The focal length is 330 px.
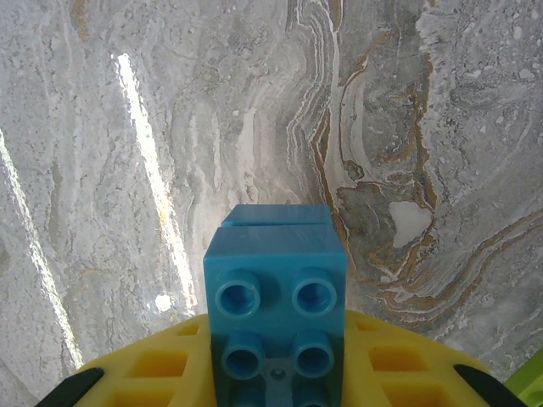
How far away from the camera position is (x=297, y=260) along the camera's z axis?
0.238ft

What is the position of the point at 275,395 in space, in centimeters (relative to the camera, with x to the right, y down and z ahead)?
(0.1, 4.6, 7.9)

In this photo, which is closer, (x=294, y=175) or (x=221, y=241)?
(x=221, y=241)

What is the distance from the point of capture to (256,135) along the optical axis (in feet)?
0.474

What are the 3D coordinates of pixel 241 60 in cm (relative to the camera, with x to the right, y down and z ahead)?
(-1.3, -6.0, 13.7)

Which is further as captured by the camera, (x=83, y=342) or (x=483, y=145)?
(x=83, y=342)

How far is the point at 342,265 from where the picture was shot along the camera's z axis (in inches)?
2.88

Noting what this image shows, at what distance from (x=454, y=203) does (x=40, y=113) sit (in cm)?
19.2

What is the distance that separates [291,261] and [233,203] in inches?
3.35

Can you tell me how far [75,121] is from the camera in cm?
15.2

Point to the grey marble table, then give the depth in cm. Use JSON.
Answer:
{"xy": [127, 127], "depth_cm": 15.0}

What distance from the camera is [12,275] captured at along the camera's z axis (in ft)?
0.586

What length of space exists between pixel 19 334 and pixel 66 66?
152 mm

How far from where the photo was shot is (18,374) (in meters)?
0.196

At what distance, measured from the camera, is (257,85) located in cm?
13.9

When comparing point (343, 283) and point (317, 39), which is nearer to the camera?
point (343, 283)

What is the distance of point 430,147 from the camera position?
0.138 m

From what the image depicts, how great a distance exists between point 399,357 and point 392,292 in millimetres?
90
